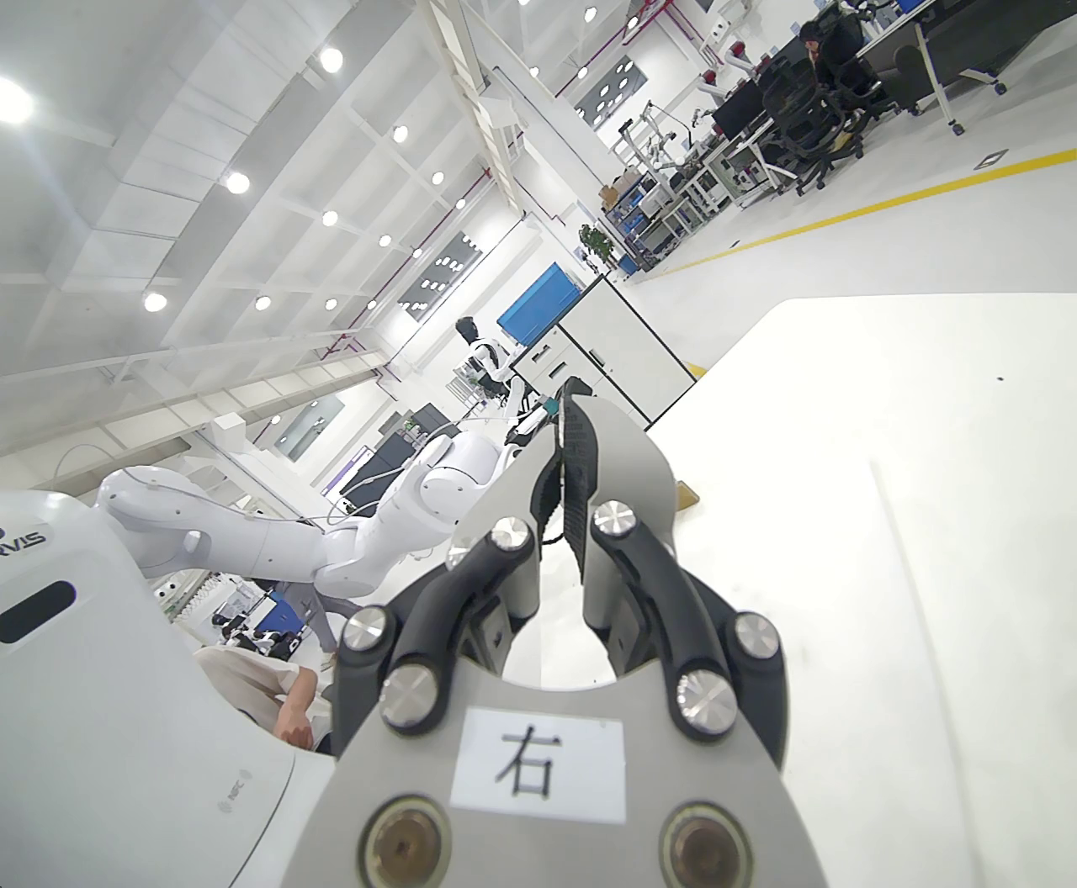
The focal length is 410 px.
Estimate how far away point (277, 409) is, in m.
5.019
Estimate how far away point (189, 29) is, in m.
2.045
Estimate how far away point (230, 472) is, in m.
4.176
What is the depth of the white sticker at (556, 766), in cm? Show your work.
Physical size ≈ 2.2 cm
Edge pixels: (458, 757), (625, 773)
Size in the image = √((625 - 458)² + (773 - 757)²) = 168 px
Depth = focal length · physical size / size in the image = 410 · 2.2 / 168 = 5.4 cm
